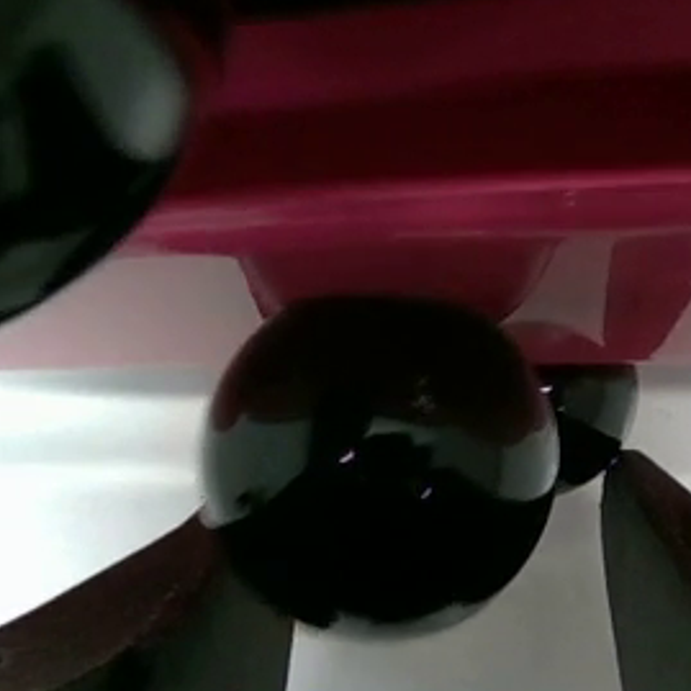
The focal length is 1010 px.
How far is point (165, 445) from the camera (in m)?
0.198
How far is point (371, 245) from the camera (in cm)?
7.1
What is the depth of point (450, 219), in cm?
6.7
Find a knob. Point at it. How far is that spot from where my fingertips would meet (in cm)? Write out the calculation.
Where the fingertips would meet: at (451, 473), depth ~ 14.9 cm
Knob: at (381, 455), depth ~ 7.6 cm
Ahead = object depth - fingertip depth = 7.6 - 14.9 = -7.3 cm
Right of the fingertips ~ -0.4 cm
Down from the fingertips ~ -1.2 cm
Straight-line distance = sqrt(ahead**2 + right**2 + down**2) = sqrt((-7.3)**2 + (-0.4)**2 + (-1.2)**2) = 7.4 cm
